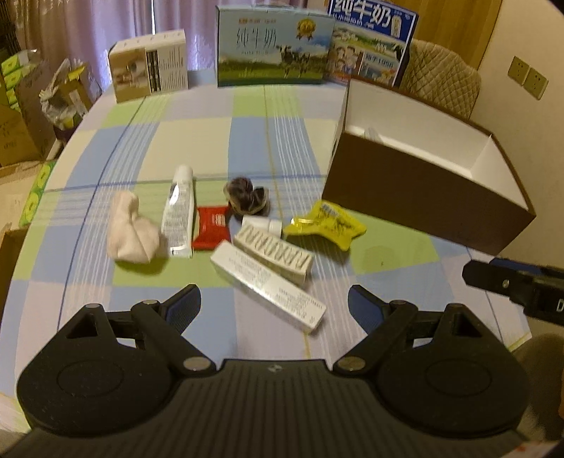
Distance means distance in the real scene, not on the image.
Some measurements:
Distance of pixel (x=265, y=247) relative to pixel (x=392, y=306)? A rough figure will do. Answer: 184 mm
Can you measure pixel (x=101, y=414) to pixel (x=235, y=106)? A rough figure will do. Answer: 567 mm
For the log: distance between pixel (x=313, y=153) and pixel (x=154, y=188)? A rough figure will do. Answer: 268 mm
